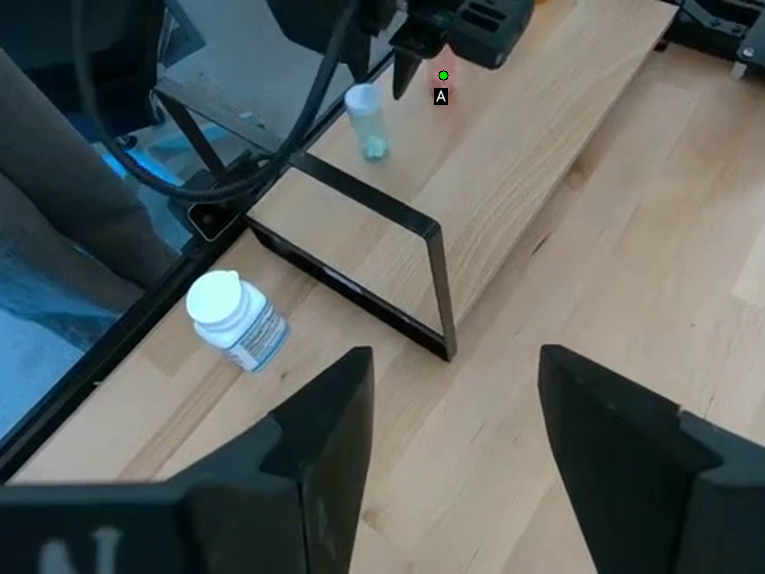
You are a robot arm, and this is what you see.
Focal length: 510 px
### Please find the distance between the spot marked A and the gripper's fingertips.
39.4 cm

